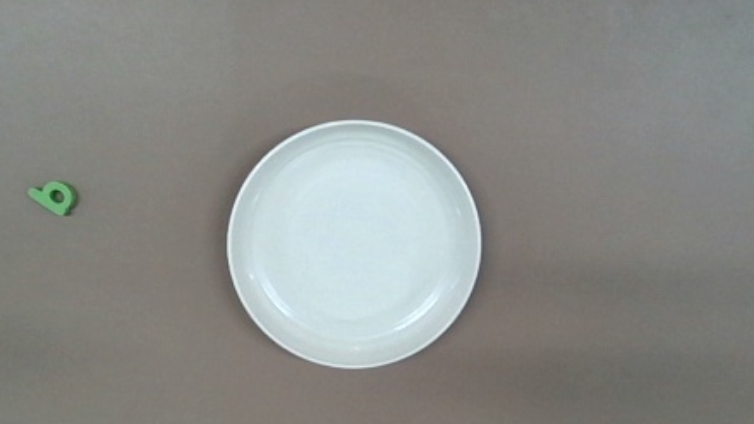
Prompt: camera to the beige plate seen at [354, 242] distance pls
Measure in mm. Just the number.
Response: 538

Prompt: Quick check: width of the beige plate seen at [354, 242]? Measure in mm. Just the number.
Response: 199

